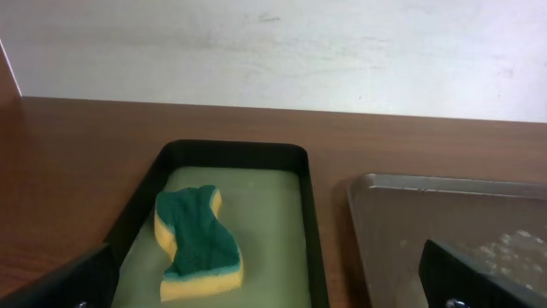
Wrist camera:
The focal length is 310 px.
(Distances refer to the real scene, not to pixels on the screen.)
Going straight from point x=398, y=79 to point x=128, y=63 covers 522 mm.
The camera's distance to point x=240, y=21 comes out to 542 mm.
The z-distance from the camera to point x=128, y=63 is 590 mm.
